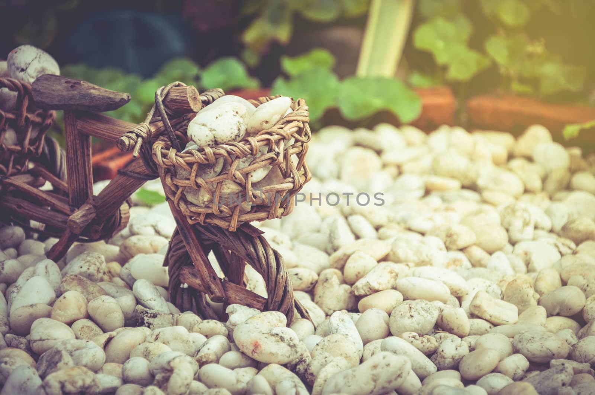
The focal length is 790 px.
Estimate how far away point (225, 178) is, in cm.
48.7
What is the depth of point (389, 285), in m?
0.602
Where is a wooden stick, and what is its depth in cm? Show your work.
Location: (199, 256)
Edge pixels: (162, 178), (220, 301)
Size in pixels = sqrt((220 - 162)^2 + (301 - 178)^2) = 136 px
Physical size ≈ 9.5 cm
Distance from the camera = focal length * physical size / size in pixels = 790 * 9.5 / 136 = 55.2 cm
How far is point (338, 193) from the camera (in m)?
0.821
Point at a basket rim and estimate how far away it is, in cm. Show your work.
Location: (245, 140)
Edge pixels: (153, 154), (308, 119)
Size in pixels = sqrt((308 - 153)^2 + (154 - 119)^2) = 159 px
Physical size ≈ 9.9 cm
Distance from the camera = focal length * physical size / size in pixels = 790 * 9.9 / 159 = 49.2 cm
